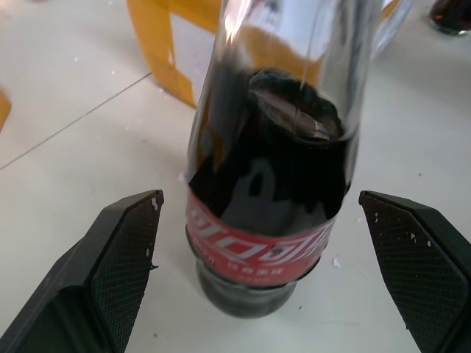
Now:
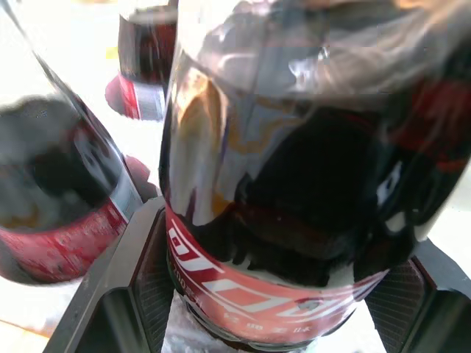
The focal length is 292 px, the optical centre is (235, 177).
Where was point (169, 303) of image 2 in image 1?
on the gripper
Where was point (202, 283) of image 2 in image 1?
on the gripper
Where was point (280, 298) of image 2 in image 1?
moved
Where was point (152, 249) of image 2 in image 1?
on the gripper
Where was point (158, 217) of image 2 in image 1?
on the gripper
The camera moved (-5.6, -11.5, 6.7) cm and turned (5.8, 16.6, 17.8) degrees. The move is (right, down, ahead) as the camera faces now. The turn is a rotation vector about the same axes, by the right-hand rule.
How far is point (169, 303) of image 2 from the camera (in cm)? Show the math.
Match in image 1: it moves with the camera, so can't triangulate
Depth by eye ≈ 7.8 cm
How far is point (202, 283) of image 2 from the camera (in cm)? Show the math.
Match in image 1: it moves with the camera, so can't triangulate
Depth by eye ≈ 6.1 cm
